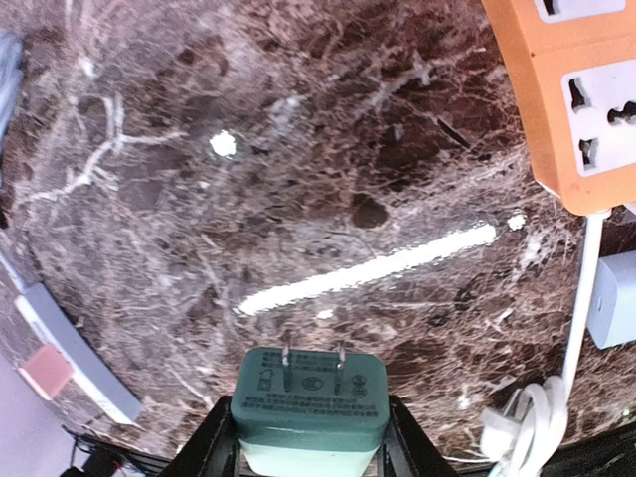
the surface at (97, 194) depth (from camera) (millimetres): 184
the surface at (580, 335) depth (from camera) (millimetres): 125
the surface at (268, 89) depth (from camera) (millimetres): 131
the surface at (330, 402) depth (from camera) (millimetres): 80
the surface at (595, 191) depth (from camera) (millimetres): 84
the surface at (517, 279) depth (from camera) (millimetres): 139
